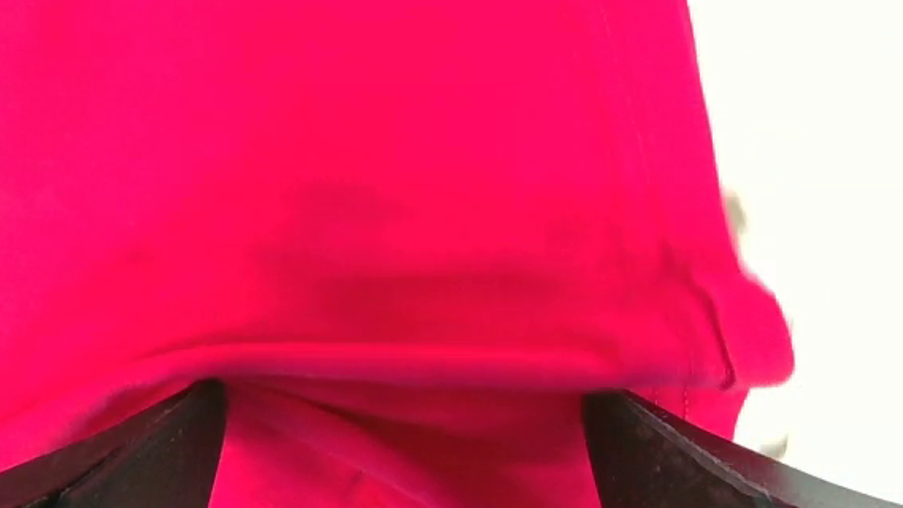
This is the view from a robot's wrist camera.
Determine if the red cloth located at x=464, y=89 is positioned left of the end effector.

nope

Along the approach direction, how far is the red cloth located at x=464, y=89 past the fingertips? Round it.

8 centimetres

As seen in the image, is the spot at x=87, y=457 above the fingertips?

nope

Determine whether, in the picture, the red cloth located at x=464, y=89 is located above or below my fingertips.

above

